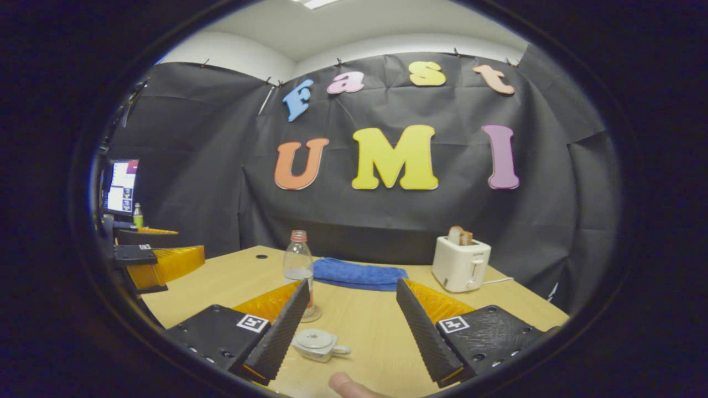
| which nearer the smooth white toaster @ <460, 262> or the folded blue terry towel @ <359, 273> | the smooth white toaster |
| camera depth of the spot at <436, 222> | 57.6 centimeters |
| the spot at <298, 100> or the spot at <392, 268> farther away | the spot at <298, 100> |
